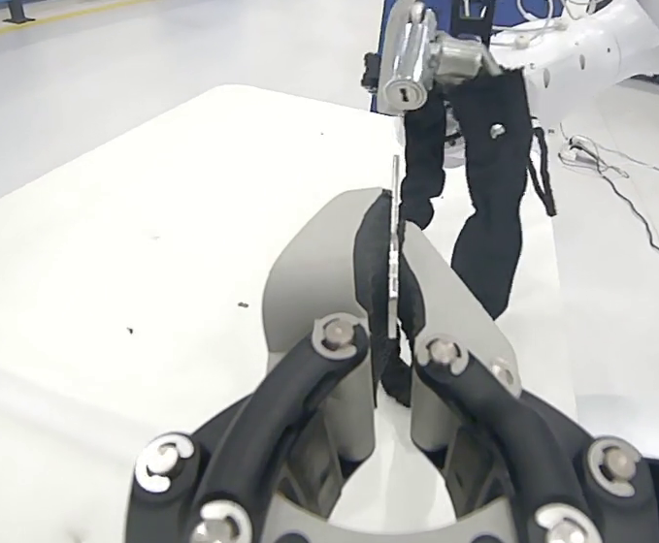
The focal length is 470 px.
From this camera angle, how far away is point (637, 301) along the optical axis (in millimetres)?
1403

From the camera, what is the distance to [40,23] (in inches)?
117.92

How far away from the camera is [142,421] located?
1.089 feet

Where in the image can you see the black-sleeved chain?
[495, 176]

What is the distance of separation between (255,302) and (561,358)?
274 millimetres

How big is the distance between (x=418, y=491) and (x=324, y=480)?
241mm

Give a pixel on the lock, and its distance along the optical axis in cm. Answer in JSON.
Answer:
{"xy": [405, 63], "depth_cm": 18.4}

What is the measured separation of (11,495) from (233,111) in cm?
62.5

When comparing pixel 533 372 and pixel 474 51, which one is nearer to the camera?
pixel 474 51

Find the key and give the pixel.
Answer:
(395, 188)

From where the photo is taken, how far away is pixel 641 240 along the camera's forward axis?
1664 millimetres

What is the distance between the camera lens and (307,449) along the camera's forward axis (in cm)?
8.4

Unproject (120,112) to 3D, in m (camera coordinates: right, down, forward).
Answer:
(-0.921, -0.702, 2.114)

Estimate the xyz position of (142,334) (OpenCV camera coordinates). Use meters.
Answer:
(-0.147, 0.049, 0.392)

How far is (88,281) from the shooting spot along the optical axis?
43.3 cm

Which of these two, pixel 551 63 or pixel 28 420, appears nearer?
pixel 28 420

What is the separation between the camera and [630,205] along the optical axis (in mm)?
1891

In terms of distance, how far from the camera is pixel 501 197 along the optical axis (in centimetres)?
25.3

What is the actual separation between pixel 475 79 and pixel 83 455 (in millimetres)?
280

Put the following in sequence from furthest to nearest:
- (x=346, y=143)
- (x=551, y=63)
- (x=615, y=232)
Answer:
(x=615, y=232)
(x=346, y=143)
(x=551, y=63)
